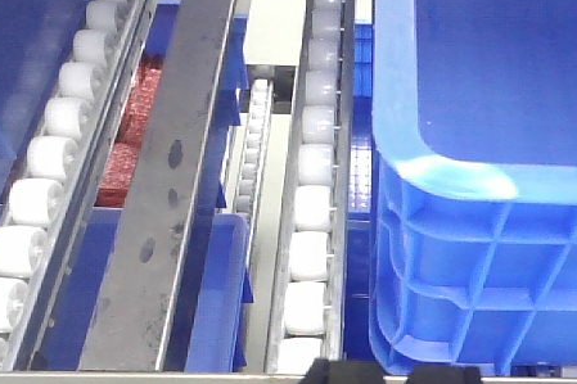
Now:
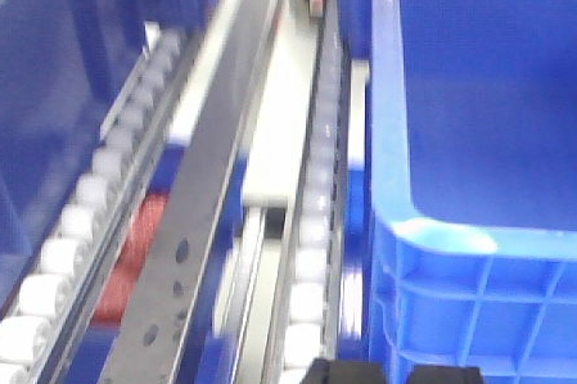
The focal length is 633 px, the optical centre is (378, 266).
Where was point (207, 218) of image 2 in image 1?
[201, 113]
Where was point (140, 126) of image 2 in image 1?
[123, 0]
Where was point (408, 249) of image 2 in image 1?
[414, 191]
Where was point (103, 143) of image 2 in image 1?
[84, 18]
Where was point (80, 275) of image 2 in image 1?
[72, 175]
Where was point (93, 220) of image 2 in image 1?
[80, 113]
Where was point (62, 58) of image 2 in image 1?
out of view
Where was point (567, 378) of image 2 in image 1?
out of view
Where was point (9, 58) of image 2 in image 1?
out of view
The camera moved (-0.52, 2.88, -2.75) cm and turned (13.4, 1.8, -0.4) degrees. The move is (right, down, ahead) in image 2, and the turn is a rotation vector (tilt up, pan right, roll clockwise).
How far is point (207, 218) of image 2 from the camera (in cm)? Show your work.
In image 1: (201, 113)
Lens distortion: small
Without the rotation = (201, 113) rotated by (-13.4, -1.8, 0.4) degrees = (185, 262)
Parallax in y = 262 - 218 = 44 px
Pixels from centre = 262 - 266 = -4 px
Depth = (focal length * move down - pixels from centre * move ahead) / parallax = (633 * 2.88 - (-4) * (-2.75)) / 44 = (1823.04 - 11) / 44 = 1812.04 / 44 = 41.2 cm
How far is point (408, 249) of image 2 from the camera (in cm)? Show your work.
In image 1: (414, 191)
Lens distortion: small
Without the rotation = (414, 191) rotated by (-13.4, -1.8, 0.4) degrees = (394, 340)
Parallax in y = 340 - 249 = 91 px
Pixels from centre = 340 - 266 = 74 px
Depth = (focal length * move down - pixels from centre * move ahead) / parallax = (633 * 2.88 - 74 * (-2.75)) / 91 = (1823.04 - (-203.5)) / 91 = 2026.54 / 91 = 22.3 cm
